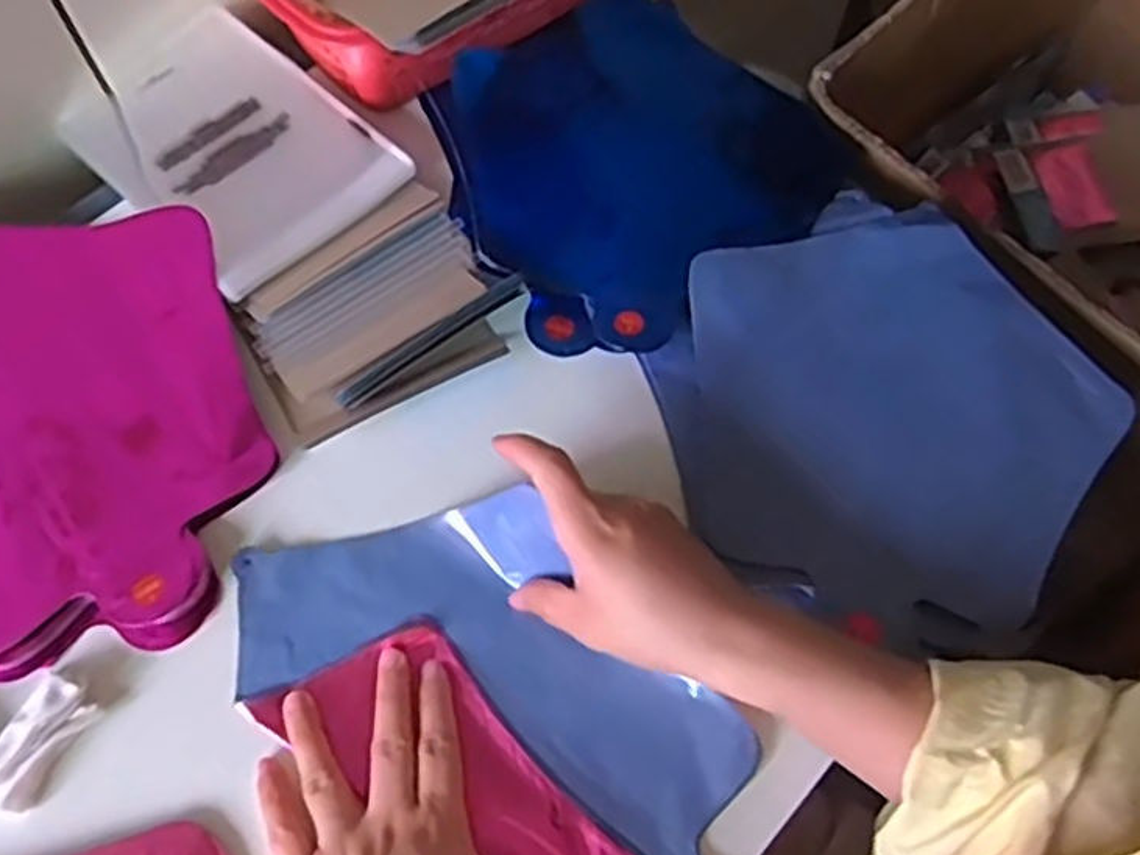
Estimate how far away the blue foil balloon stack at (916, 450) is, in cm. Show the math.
Endpoints: (688, 273), (1095, 482)
Real span ≈ 23.9 cm
Apparent span = √((1095 − 688)² + (482 − 273)²) = 458 px
Focal length ≈ 970 px
Distance from the camera = focal length × real span / apparent span = 970 × 23.9 / 458 = 50.6 cm
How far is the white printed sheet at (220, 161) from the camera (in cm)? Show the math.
Endpoints: (152, 43), (346, 228)
Real span ≈ 15.0 cm
Apparent span = √((346 − 152)² + (228 − 43)²) = 268 px
Distance from the camera = focal length × real span / apparent span = 970 × 15.0 / 268 = 54.3 cm
